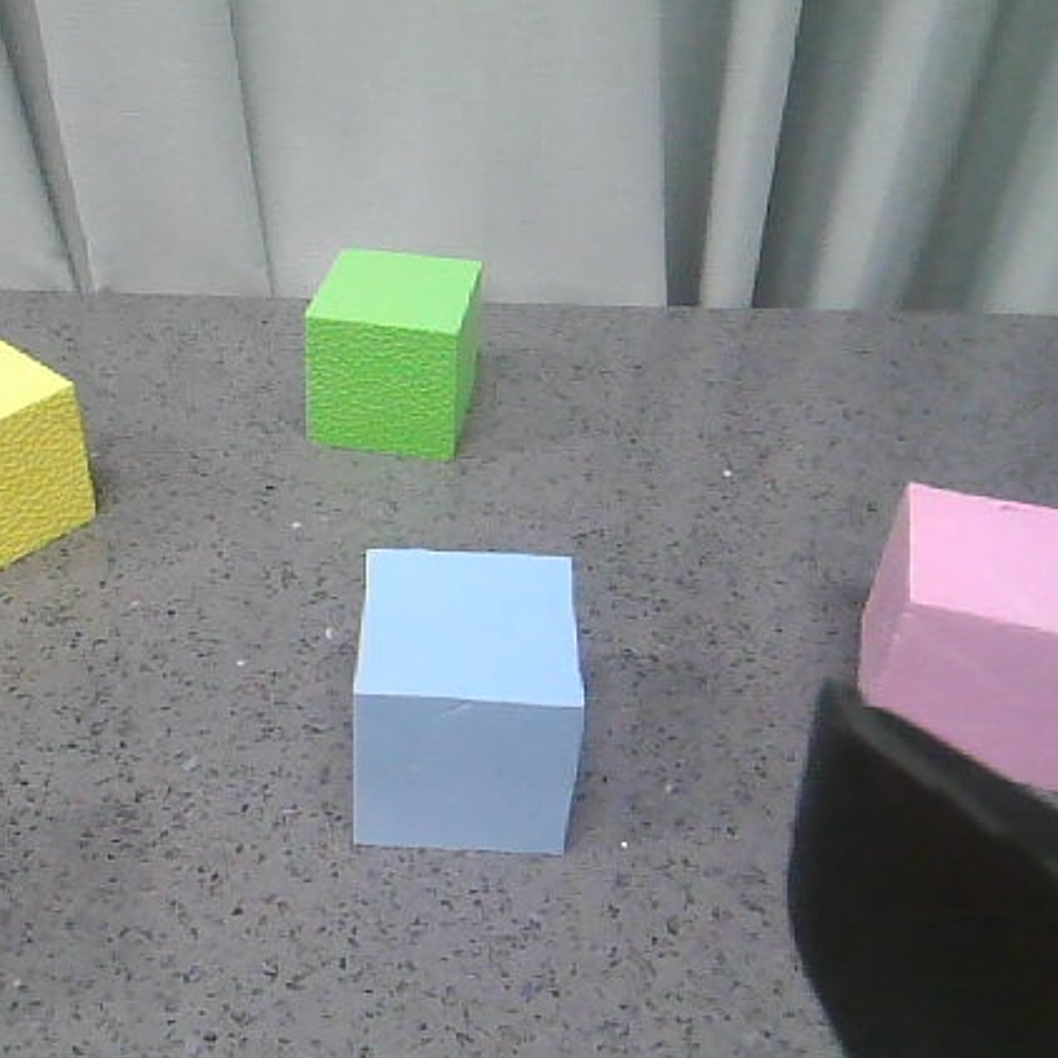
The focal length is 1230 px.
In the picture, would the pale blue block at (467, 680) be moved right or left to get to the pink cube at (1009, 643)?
Right.

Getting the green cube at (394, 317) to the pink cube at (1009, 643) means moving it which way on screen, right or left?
Right.

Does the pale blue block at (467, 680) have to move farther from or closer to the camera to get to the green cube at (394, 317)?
Farther.

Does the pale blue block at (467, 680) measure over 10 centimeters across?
No.

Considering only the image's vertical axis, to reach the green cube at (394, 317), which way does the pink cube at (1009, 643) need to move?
Up.

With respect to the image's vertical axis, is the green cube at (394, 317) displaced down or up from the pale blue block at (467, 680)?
Up.

